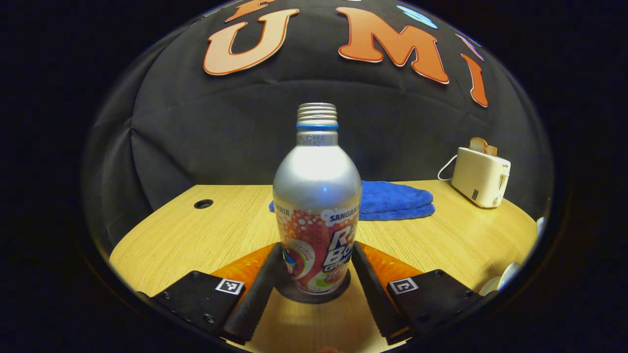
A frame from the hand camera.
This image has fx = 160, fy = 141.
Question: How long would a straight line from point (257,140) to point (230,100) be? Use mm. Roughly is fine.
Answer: 156mm

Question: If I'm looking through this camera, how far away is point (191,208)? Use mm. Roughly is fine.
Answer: 297mm

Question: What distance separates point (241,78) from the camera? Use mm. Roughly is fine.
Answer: 301mm

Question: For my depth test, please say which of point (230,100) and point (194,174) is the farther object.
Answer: point (194,174)

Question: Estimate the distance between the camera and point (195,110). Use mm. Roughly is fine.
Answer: 327mm

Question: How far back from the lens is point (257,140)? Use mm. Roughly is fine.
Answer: 398mm

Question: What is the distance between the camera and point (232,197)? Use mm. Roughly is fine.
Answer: 367mm

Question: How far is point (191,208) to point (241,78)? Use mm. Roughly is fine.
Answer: 401mm

